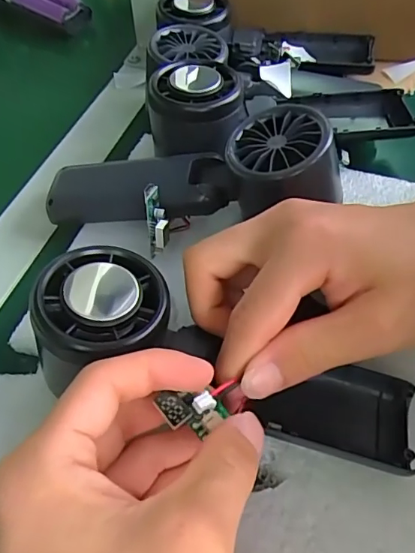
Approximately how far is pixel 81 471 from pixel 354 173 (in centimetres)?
24.5

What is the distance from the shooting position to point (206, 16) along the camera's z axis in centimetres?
35.1

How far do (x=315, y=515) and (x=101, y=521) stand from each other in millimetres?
108

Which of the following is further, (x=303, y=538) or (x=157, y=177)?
(x=157, y=177)

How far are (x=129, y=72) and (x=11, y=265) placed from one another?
20.7 centimetres

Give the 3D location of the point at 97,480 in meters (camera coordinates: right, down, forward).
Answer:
(-0.031, 0.057, 0.136)

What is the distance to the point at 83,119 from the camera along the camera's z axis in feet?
1.208

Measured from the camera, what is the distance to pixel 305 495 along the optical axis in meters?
0.205

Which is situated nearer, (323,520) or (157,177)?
(323,520)

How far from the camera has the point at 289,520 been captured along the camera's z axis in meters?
0.200

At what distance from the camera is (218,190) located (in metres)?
0.269

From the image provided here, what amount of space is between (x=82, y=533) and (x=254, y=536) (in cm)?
9.7

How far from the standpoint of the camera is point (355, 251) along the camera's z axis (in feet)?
0.600

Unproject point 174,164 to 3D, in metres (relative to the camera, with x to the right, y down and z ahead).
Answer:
(-0.019, -0.064, 0.284)

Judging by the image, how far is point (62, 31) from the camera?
0.458 meters

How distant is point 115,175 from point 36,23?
0.915 feet

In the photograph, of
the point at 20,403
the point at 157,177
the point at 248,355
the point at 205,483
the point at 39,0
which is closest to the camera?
the point at 205,483

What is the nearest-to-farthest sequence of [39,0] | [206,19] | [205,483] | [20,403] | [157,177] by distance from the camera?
[205,483] → [20,403] → [157,177] → [206,19] → [39,0]

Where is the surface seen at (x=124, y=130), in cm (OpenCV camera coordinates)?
(-6.0, -10.7, 35.8)

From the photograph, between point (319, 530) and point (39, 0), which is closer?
point (319, 530)

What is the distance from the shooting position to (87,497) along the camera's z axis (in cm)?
13.0

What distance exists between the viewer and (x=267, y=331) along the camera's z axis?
18.6 centimetres

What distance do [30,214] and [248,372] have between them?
0.649ft
